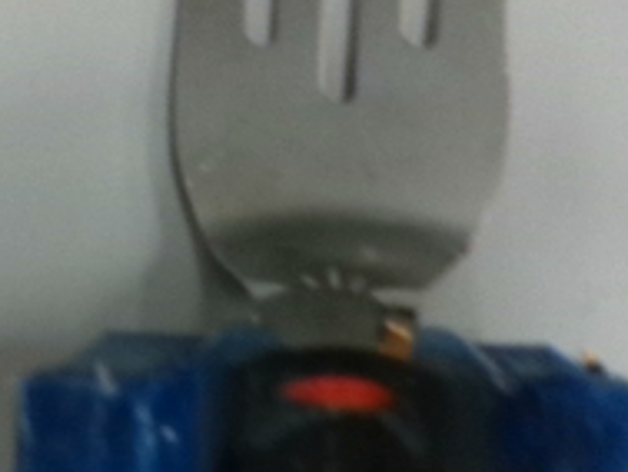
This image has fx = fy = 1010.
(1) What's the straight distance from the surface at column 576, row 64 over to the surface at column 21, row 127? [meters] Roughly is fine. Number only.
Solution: 0.07
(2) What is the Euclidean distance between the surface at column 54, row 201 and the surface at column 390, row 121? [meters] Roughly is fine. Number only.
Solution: 0.04
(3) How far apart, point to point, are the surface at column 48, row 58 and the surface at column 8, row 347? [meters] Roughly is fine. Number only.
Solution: 0.04
